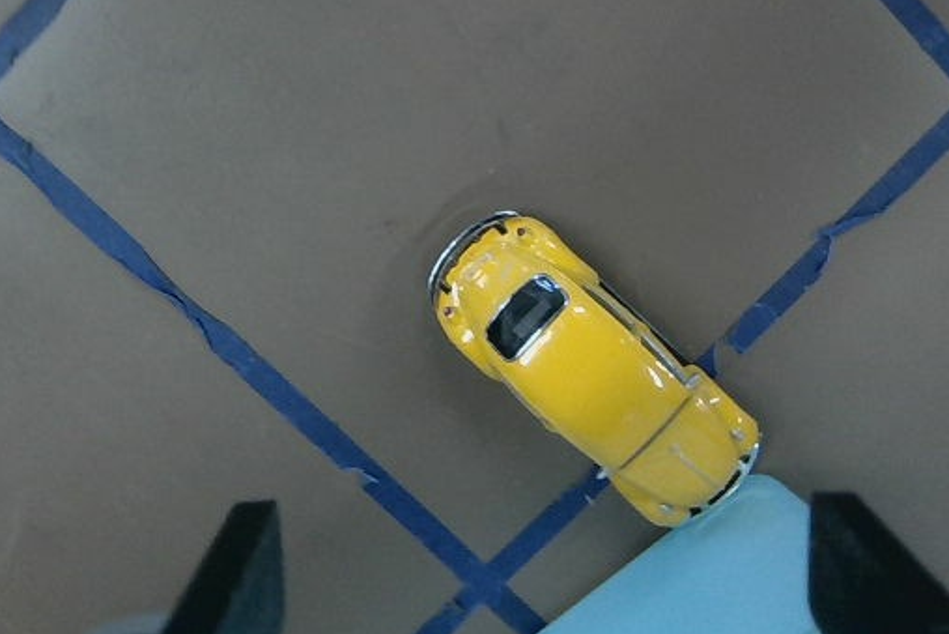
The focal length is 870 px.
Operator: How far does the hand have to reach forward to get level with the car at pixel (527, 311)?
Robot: Around 10.0cm to go.
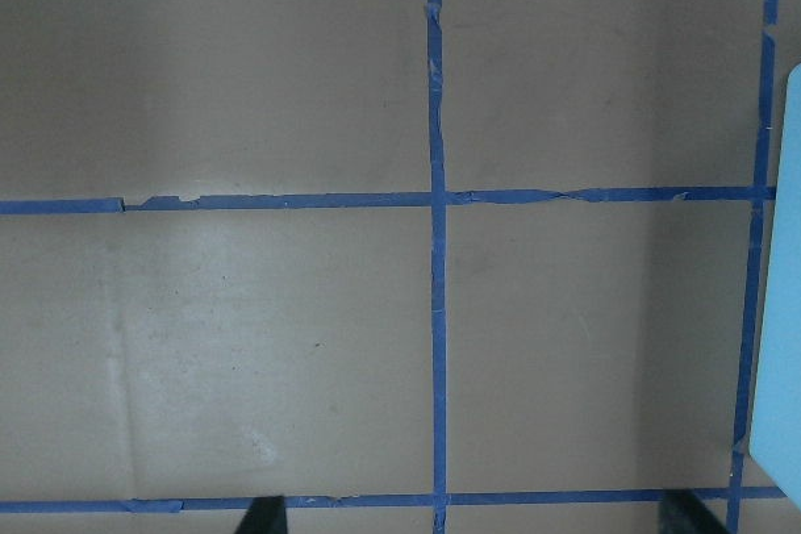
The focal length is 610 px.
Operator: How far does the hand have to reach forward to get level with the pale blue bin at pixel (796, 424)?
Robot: Around 25.6cm to go.
